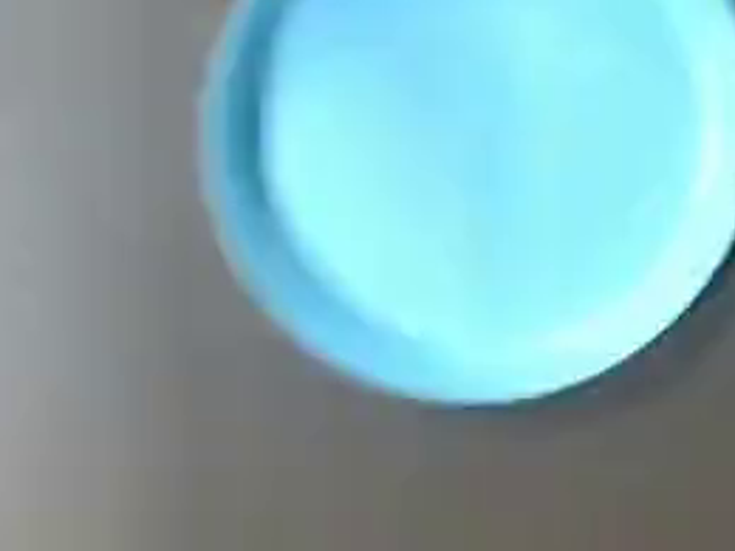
Question: How far does the camera sit from the point at column 710, row 315? Tell me briefly.
Answer: I'd say 41.4cm.

Question: How much distance separates the camera from the point at column 238, row 334? Tell me briefly.
Answer: I'd say 43.2cm.

Question: What is the depth value of the point at column 671, row 250? Tell me briefly.
Answer: Estimated at 40.5cm.

